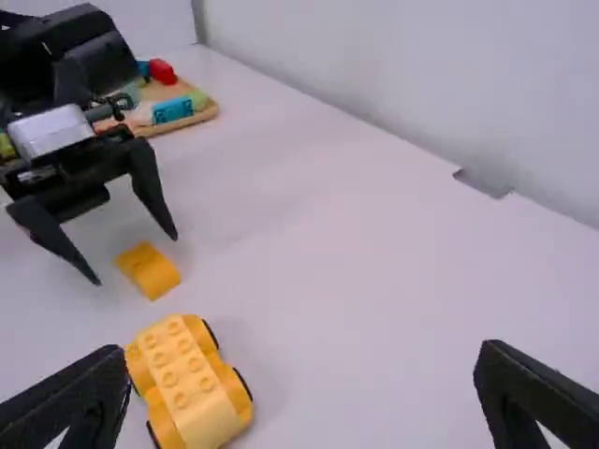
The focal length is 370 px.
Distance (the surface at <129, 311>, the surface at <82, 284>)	5.9 cm.
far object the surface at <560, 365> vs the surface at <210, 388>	The surface at <560, 365>.
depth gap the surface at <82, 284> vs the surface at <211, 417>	11.4 cm.
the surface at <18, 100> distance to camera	28.7 cm.
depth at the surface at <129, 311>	30.6 cm.
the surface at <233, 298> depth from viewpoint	31.7 cm.
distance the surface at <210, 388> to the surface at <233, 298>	10.6 cm.
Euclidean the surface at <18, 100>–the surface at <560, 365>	46.5 cm.
